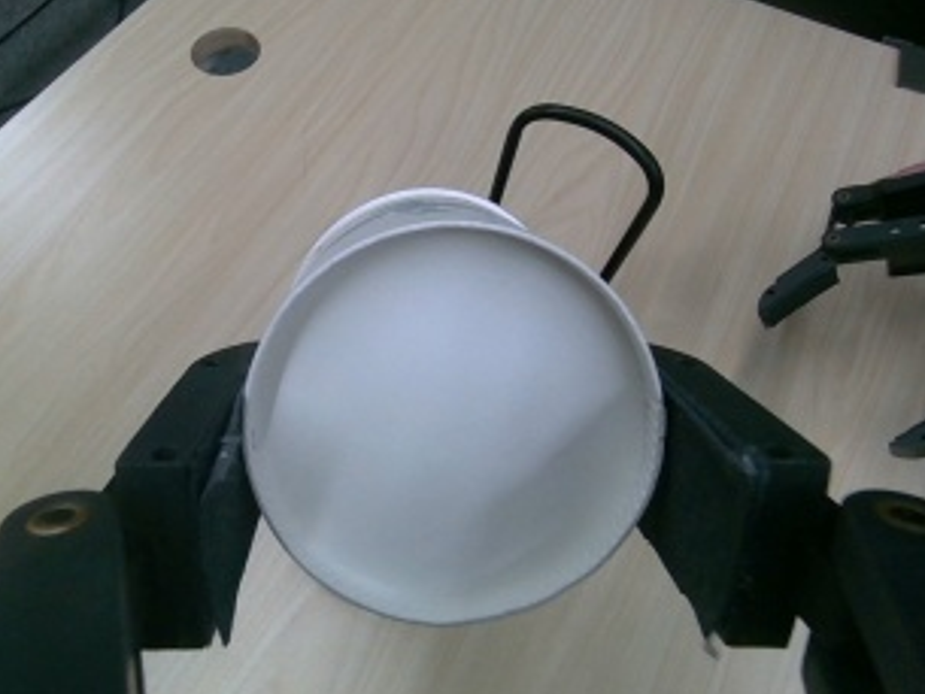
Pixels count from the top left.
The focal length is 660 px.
Let's figure out how wide the white paper cup at x=456, y=410 is. Use centimeters. Tell me briefly. Answer: 5 centimetres, roughly.
